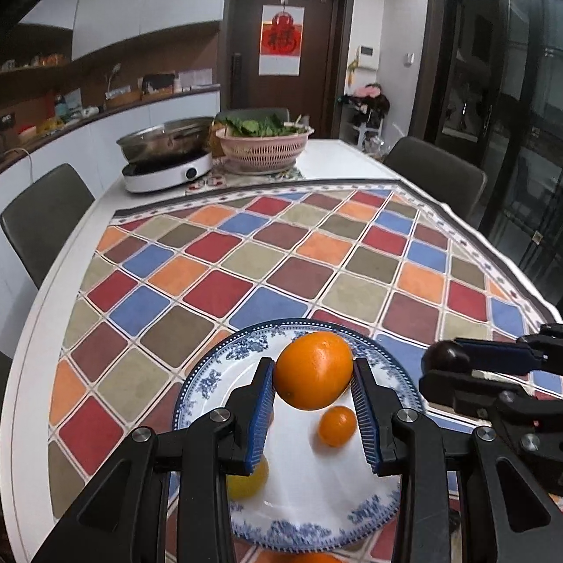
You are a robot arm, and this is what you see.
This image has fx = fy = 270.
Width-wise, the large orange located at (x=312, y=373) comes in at 2.9 cm.
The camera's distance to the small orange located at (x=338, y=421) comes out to 19.0 cm.
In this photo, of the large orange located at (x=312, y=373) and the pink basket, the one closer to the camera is the large orange.
